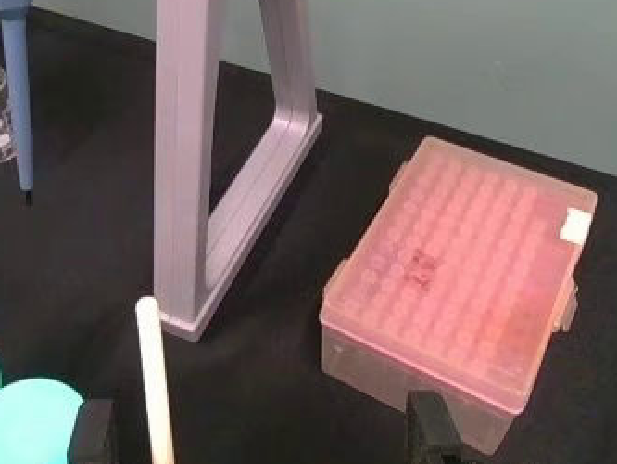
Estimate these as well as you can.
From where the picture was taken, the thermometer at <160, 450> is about 0.176 m away.
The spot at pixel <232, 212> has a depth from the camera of 0.382 m.
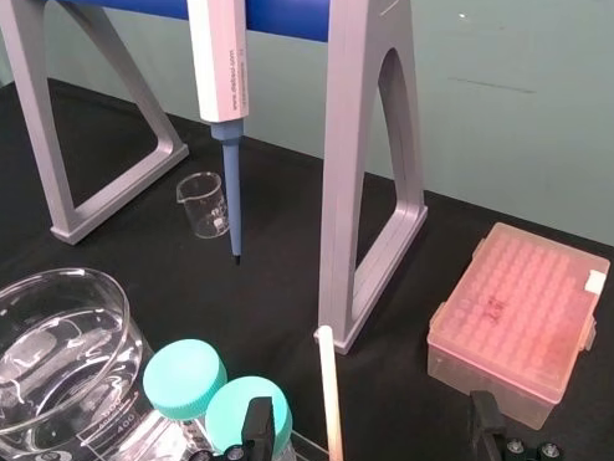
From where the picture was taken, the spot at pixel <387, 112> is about 0.342 m away.
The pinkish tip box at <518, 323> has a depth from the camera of 0.296 m.
